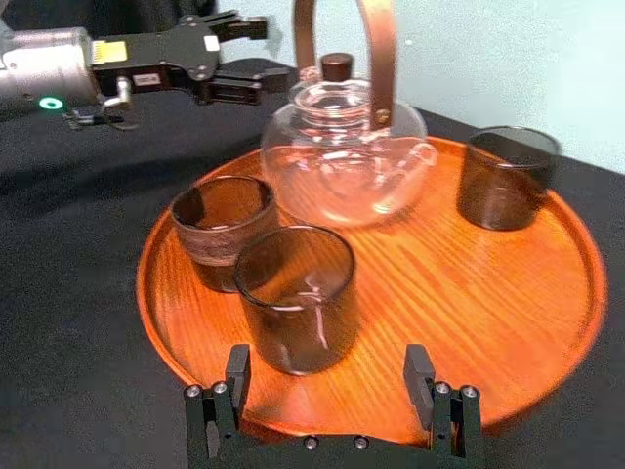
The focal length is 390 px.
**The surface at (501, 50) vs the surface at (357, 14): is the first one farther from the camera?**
No

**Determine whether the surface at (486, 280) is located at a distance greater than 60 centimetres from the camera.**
No

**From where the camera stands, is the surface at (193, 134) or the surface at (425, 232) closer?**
The surface at (425, 232)

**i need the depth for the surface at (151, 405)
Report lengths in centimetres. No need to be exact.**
22 centimetres

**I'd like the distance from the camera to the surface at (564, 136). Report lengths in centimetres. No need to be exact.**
40 centimetres

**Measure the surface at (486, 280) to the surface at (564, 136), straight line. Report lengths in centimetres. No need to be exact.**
24 centimetres

